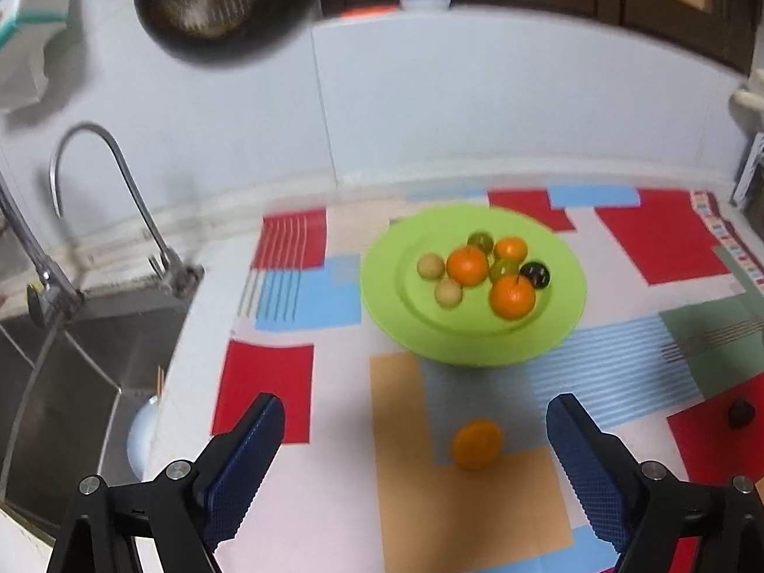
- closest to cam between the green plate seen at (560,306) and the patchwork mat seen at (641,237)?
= green plate
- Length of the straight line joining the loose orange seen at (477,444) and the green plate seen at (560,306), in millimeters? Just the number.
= 157
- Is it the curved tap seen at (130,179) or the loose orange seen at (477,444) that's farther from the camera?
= curved tap
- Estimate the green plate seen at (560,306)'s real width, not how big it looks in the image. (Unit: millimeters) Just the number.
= 218
